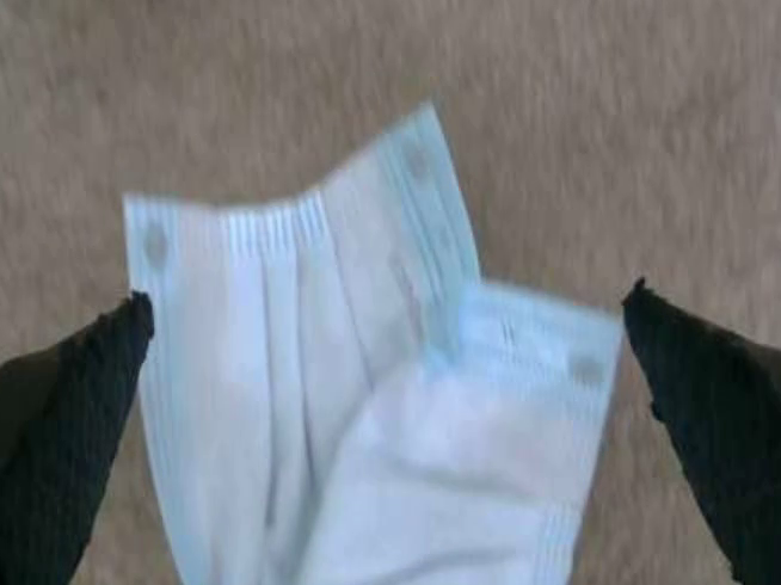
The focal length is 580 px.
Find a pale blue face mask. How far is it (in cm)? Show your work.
Position in the image: (368, 424)
Endpoints: (145, 427), (609, 386)
Size in pixels = sqrt((609 - 145)^2 + (427 - 386)^2) = 466 px
Actual size ≈ 12.6 cm
Depth = focal length * actual size / size in pixels = 580 * 12.6 / 466 = 15.7 cm
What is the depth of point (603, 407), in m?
0.15
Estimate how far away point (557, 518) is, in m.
0.15
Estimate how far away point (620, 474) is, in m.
0.15
